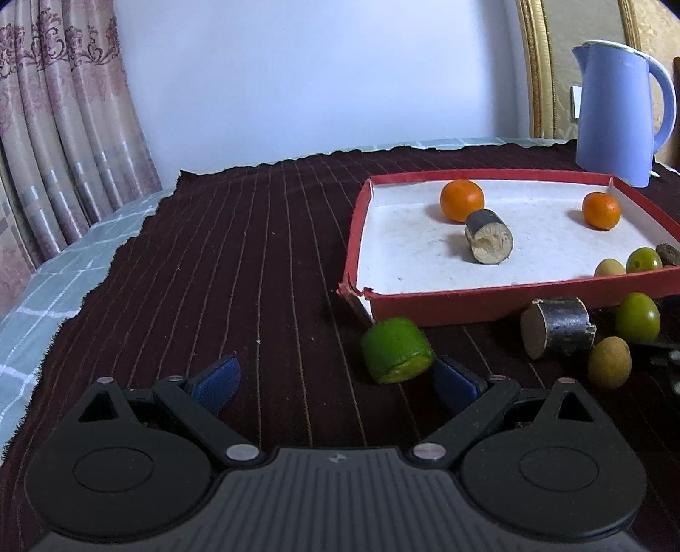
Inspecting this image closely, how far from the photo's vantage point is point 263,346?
7.74 inches

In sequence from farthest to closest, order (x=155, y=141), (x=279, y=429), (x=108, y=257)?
(x=155, y=141)
(x=108, y=257)
(x=279, y=429)

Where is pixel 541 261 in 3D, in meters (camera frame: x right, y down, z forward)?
(0.162, -0.017, 0.217)

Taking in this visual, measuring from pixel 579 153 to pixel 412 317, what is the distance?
1.618ft

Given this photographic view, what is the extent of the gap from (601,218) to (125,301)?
1.572 ft

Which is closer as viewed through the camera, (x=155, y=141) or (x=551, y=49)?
(x=551, y=49)

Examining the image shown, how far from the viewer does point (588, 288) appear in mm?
149

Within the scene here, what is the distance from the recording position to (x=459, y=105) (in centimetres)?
73.2

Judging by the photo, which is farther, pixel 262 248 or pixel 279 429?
pixel 262 248

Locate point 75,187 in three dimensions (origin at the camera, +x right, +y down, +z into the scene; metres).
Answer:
(-0.759, -0.275, 0.657)

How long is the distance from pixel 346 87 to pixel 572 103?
0.625 m

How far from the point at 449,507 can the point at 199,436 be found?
5.7cm

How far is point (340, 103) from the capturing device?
789mm

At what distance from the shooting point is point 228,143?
2.951 ft

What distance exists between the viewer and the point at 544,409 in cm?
6.8

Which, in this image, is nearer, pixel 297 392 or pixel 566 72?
pixel 297 392

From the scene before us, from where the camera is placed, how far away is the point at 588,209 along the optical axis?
23.5cm

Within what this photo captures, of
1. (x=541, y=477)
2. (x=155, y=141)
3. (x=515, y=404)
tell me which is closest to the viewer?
(x=541, y=477)

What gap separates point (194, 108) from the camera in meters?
0.835

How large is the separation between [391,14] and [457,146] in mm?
457

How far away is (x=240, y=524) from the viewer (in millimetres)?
40

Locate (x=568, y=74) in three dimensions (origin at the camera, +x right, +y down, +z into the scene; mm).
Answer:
(588, -532, 515)

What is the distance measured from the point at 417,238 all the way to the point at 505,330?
12.4 centimetres
